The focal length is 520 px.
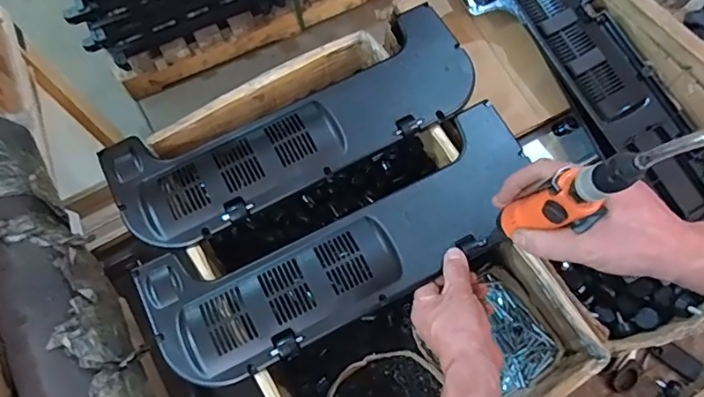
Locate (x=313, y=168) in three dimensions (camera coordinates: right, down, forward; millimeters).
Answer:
(-47, -36, 636)

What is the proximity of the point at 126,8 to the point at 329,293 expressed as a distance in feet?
4.430

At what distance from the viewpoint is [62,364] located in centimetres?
56.9

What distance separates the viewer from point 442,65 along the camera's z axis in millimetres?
682

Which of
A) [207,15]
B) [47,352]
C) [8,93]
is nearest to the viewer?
[47,352]

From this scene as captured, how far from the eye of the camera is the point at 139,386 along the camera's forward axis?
0.595 m

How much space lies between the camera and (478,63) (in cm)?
73.9

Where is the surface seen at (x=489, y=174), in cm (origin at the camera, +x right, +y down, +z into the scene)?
(16.7, -3.0, 63.2)

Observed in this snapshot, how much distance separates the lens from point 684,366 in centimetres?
76.0

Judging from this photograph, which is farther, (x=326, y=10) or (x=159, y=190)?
(x=326, y=10)

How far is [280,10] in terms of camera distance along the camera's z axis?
1.629 metres

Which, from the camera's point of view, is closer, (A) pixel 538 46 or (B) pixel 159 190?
(B) pixel 159 190

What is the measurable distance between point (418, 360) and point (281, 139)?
1.080 feet

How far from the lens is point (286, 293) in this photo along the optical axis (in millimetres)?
581

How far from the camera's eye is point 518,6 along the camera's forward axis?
73.0cm

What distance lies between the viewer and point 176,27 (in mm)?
1630

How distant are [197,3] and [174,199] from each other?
3.984 feet

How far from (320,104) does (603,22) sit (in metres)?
0.424

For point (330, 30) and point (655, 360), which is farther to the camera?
point (330, 30)

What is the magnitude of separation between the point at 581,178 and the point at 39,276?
586 millimetres

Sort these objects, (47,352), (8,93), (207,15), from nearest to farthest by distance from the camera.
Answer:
(47,352) < (8,93) < (207,15)

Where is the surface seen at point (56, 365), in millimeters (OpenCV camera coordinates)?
(-321, 182, 568)

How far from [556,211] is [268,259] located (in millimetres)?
330
